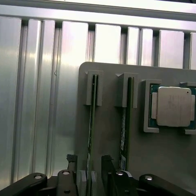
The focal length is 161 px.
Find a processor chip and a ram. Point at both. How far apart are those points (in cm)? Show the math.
Processor chip: at (174, 107), depth ≈ 17.3 cm
Ram: at (91, 118), depth ≈ 16.8 cm
Offset in the image plane ≈ 9.1 cm
Depth offset = 17.3 - 16.8 = 0.5 cm
Straight-line distance = sqrt(offset in the image plane^2 + depth offset^2) = sqrt(9.1^2 + 0.5^2) = 9.1 cm
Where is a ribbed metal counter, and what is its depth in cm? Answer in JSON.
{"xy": [4, 106], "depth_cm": 18.5}
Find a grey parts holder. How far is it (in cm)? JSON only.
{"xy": [108, 135], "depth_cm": 18.2}
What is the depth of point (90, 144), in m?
0.172
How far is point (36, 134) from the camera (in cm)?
18.6
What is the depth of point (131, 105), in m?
0.160
